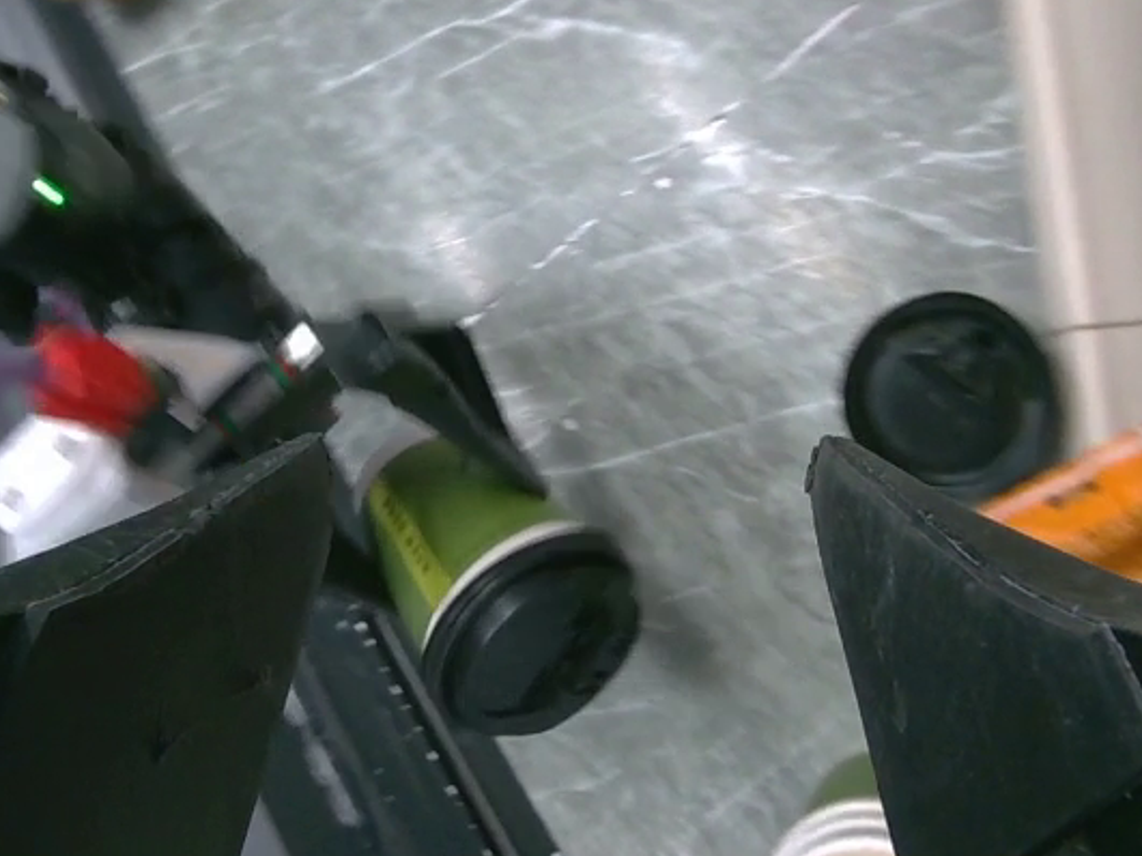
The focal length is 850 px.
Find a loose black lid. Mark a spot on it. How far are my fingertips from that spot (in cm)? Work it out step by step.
Where the fingertips would meet: pixel (570, 455), depth ≈ 14.9 cm
Loose black lid: pixel (951, 392), depth ≈ 38.9 cm
Forward = object depth − fingertip depth = 38.9 − 14.9 = 24.0 cm
Right of the fingertips ≈ 16.7 cm
Down from the fingertips ≈ 0.1 cm
Total distance = √(forward² + right² + down²) = √(24.0² + 16.7² + 0.1²) = 29.2 cm
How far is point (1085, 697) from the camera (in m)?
0.066
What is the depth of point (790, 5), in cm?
45.7
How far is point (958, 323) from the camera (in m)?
0.389
